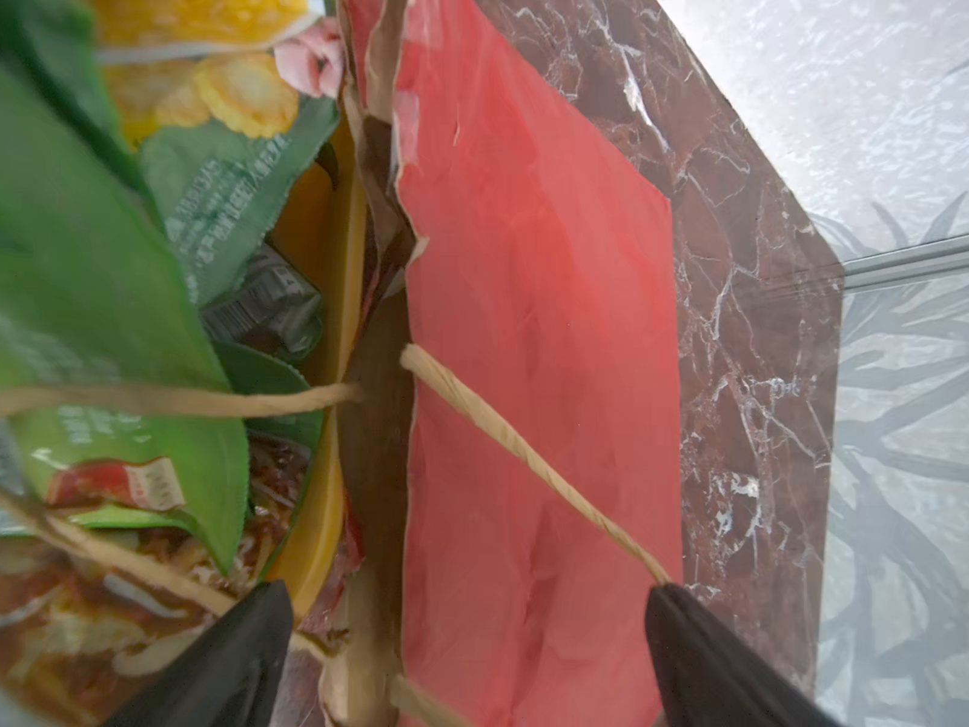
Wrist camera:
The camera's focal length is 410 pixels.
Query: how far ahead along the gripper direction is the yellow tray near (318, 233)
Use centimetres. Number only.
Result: 8.3
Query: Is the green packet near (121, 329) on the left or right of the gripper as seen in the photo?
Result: left
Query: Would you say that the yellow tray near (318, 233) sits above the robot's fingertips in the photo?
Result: yes
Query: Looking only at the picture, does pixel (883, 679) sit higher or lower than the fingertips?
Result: lower
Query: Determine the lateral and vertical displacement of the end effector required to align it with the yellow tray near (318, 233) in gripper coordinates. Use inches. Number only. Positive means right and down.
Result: [-2.1, -2.5]
